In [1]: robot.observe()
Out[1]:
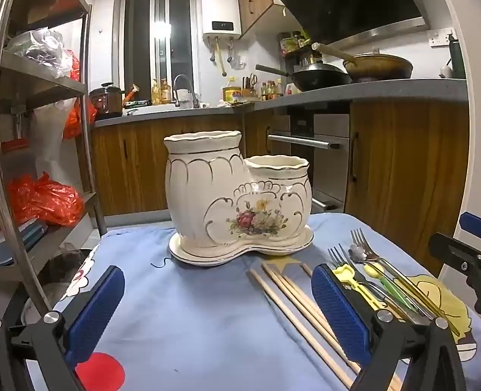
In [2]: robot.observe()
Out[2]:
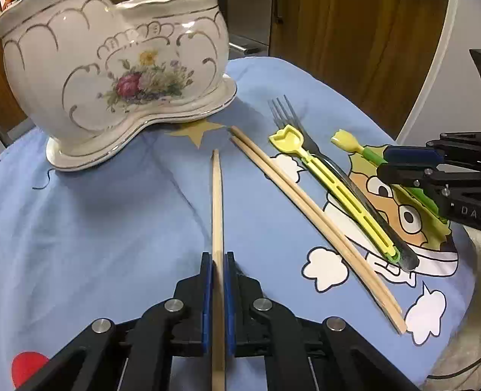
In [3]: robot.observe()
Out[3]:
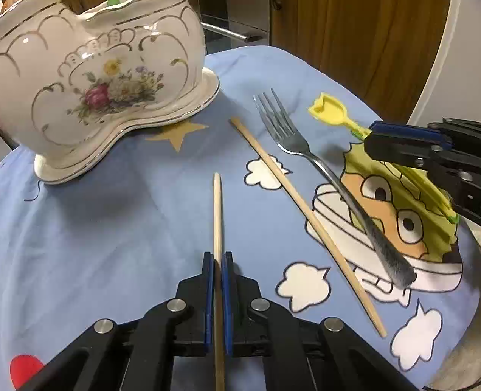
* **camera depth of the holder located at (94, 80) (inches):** 4.4
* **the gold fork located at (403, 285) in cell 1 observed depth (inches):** 8.0
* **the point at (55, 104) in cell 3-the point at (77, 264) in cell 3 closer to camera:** point at (55, 104) in cell 3
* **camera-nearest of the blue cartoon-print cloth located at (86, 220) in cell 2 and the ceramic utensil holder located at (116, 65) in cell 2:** ceramic utensil holder
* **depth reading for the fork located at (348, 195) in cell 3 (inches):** 5.8
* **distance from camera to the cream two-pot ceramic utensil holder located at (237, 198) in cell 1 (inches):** 9.3
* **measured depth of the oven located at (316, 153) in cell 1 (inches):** 32.7
